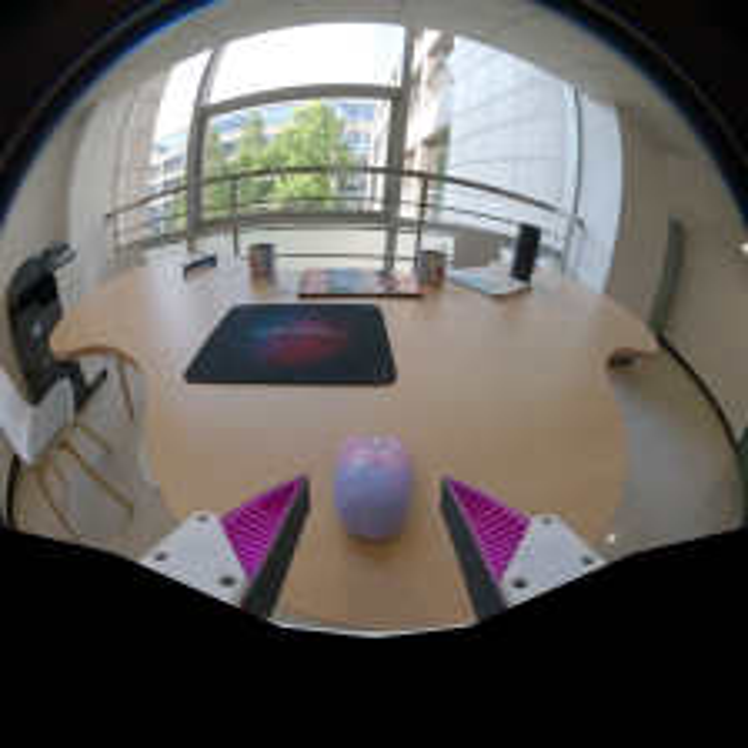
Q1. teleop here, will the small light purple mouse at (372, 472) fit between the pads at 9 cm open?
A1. Yes

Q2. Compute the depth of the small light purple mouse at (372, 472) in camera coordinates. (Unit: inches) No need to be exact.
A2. 8 in

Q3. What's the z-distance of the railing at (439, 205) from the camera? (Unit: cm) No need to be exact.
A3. 172 cm

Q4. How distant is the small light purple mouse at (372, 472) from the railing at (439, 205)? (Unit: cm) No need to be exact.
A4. 198 cm

